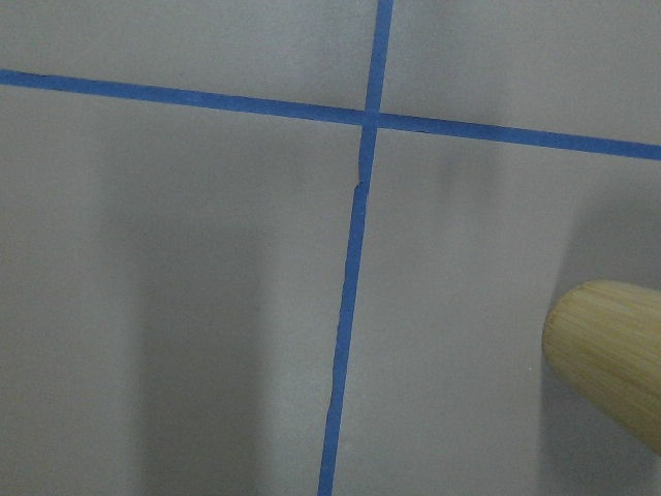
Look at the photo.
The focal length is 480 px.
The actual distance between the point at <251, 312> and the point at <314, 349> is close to 5 centimeters.
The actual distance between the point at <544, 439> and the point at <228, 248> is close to 26 centimeters.
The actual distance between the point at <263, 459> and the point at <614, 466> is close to 25 centimeters.
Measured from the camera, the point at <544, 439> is 34 centimeters away.
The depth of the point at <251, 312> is 33 centimeters.
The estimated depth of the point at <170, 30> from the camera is 32 centimeters.
